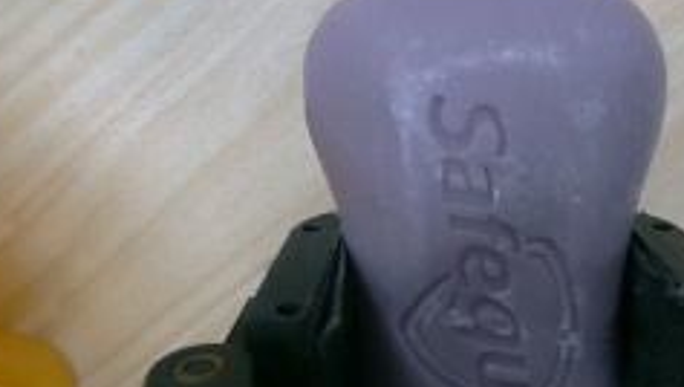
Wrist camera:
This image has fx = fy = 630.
How far is the point at (486, 246) to the point at (10, 102)? Use centimetres. Format: JSON
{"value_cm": 14.0}
Depth reading at the purple soap bar at (483, 258)? Use centimetres. Format: JSON
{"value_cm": 6.9}
What is the depth value of the point at (281, 368)? Use centimetres. Format: JSON
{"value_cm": 6.8}
The point at (443, 330) and the point at (189, 111): how much farther off is the second one? Use centimetres. Format: JSON
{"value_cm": 9.0}
